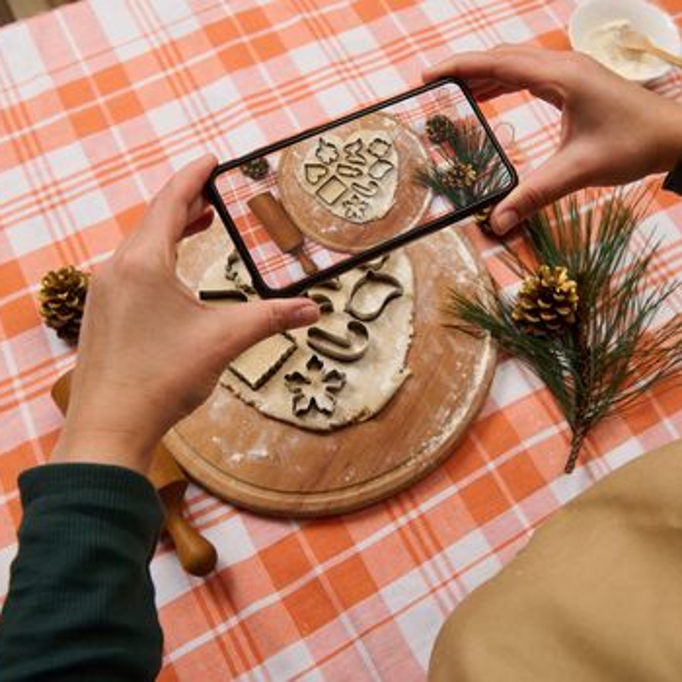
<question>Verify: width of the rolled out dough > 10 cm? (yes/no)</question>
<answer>yes</answer>
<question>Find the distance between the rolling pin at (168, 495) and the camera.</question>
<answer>81.9 cm</answer>
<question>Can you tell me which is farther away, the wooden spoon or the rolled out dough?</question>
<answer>the wooden spoon</answer>
